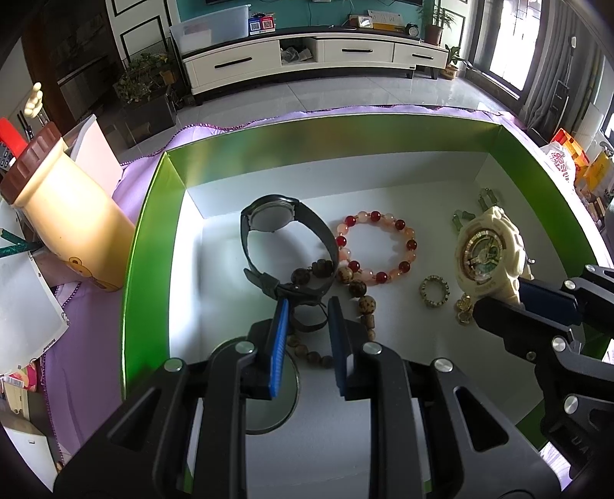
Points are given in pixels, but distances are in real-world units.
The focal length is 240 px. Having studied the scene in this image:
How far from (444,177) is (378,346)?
0.176 m

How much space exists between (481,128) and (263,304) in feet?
0.723

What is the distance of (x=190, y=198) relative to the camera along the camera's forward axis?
6.14 inches

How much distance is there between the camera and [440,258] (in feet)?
0.500

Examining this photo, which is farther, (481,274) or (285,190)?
(285,190)

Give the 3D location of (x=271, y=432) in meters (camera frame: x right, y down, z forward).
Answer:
(-0.020, 0.106, 0.100)

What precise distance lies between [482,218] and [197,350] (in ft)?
0.572

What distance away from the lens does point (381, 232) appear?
0.165m

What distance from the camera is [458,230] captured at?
163mm

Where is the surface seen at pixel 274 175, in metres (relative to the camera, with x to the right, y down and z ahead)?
(-0.022, -0.047, 0.157)

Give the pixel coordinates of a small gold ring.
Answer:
(434, 291)

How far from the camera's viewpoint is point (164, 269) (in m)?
0.108

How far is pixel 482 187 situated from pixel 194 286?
26.9 cm

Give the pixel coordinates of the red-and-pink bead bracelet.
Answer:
(378,247)

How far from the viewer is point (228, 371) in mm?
65

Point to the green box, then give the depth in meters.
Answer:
[153, 215], 0.104 meters

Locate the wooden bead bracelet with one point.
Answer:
(362,295)

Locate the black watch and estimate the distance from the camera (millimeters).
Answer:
(286, 238), 167 millimeters

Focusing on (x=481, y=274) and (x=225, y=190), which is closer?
(x=481, y=274)

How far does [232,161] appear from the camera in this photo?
14.1 cm

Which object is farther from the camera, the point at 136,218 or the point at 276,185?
the point at 136,218

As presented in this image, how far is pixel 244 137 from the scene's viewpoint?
12.8 cm
